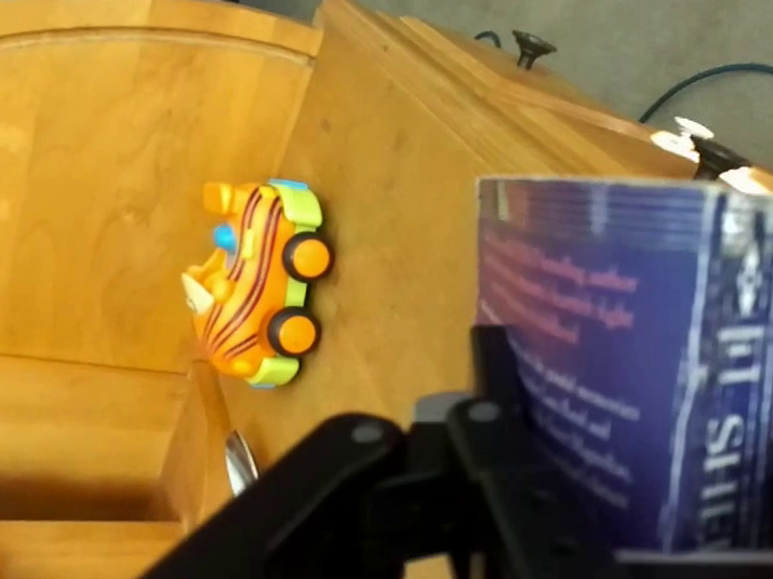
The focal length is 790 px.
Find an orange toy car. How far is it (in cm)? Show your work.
Position in the image: (244, 288)
Opposite edges: (238, 376), (273, 179)
Size in the image = sqrt((273 - 238)^2 + (376 - 179)^2) = 200 px
Real size ≈ 11.4 cm
Distance = focal length * real size / size in the image = 790 * 11.4 / 200 = 45.0 cm
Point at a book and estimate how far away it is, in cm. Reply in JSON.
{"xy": [634, 267], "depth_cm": 11.5}
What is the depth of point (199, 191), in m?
0.55
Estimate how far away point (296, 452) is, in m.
0.12
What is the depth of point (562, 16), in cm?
158.7
